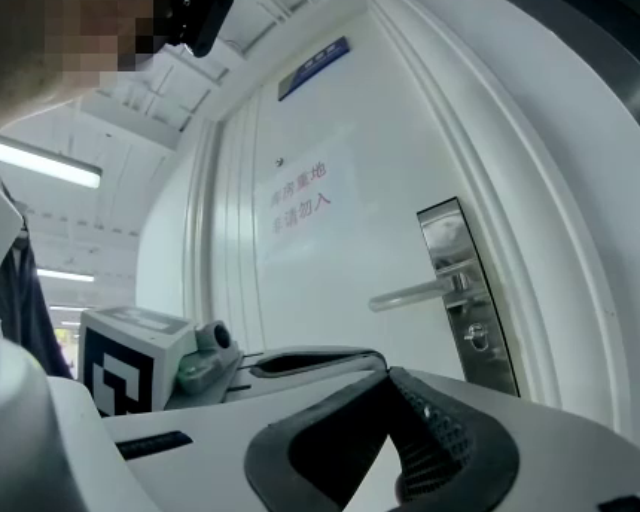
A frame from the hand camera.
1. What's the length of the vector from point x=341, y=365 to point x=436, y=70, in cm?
48.9
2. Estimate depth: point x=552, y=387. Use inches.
5.8
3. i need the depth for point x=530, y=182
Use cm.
18.8
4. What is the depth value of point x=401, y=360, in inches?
12.2
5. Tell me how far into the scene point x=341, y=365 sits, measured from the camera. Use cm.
14.1
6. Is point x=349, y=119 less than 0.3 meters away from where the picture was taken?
No.
